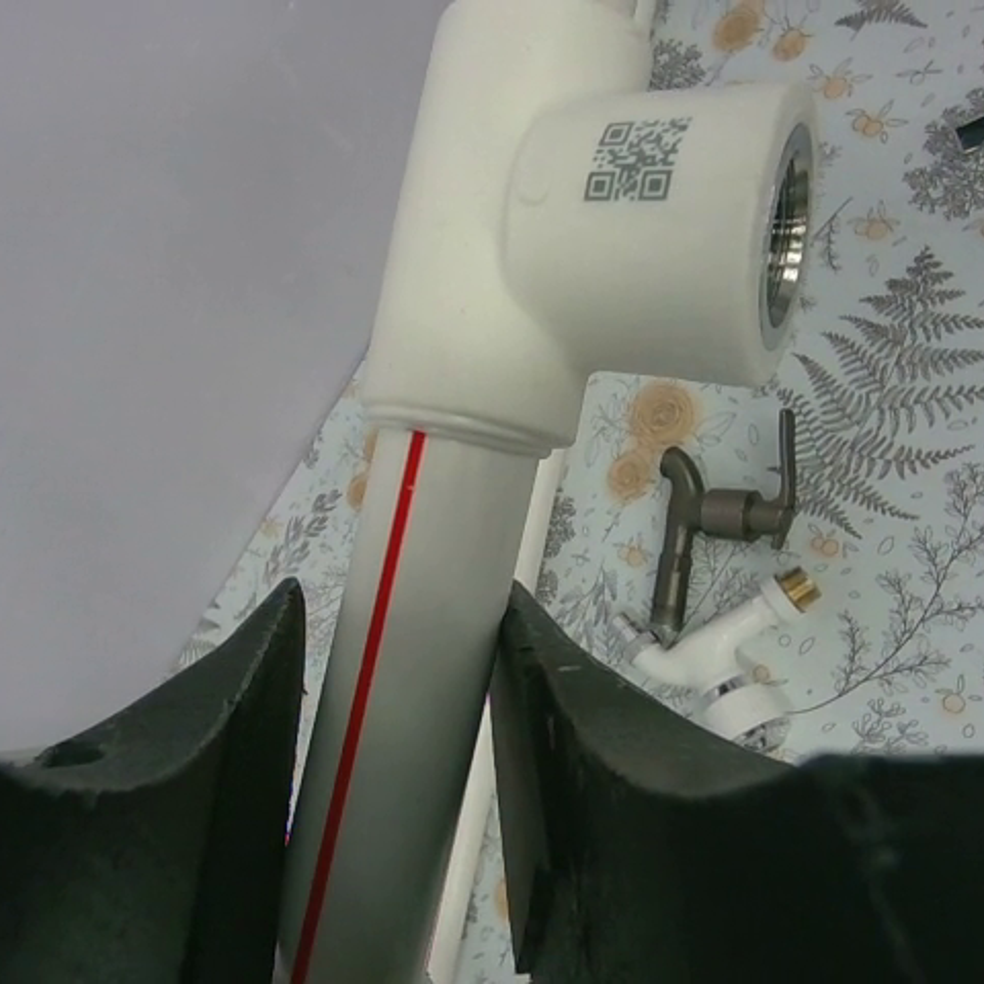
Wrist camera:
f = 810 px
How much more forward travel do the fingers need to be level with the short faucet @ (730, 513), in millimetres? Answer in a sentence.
Along the gripper's pointing direction, the short faucet @ (730, 513) lies ahead of the fingertips by 196 mm.
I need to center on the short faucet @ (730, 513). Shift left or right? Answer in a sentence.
The side of the gripper that the short faucet @ (730, 513) is on is the right.
